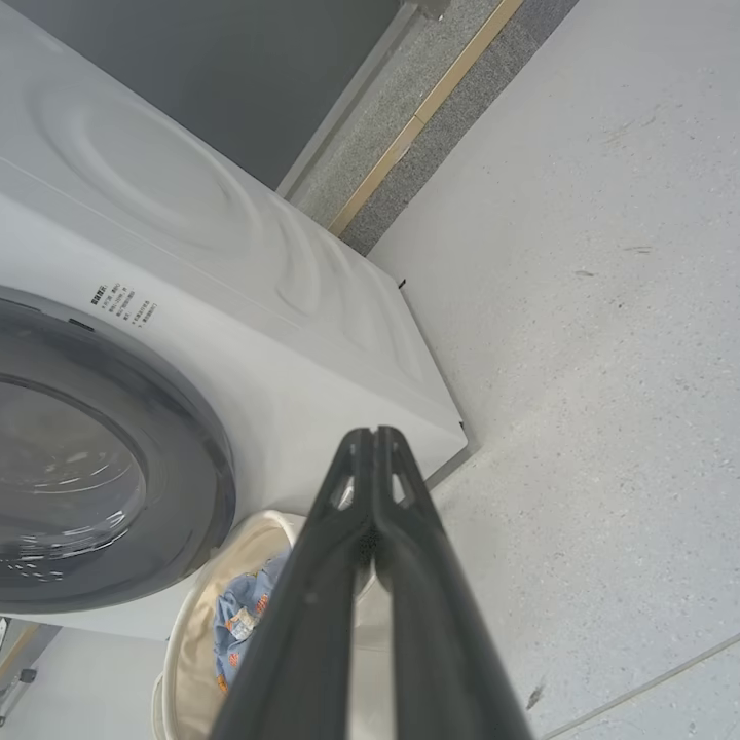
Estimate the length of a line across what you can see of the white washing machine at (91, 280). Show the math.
Actual size ~ 78.2 cm
Edges: (91, 64), (91, 628)
Size in pixels = 628 - 64 = 564 px
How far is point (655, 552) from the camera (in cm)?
45.5
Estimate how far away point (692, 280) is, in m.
0.540
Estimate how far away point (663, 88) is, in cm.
68.5
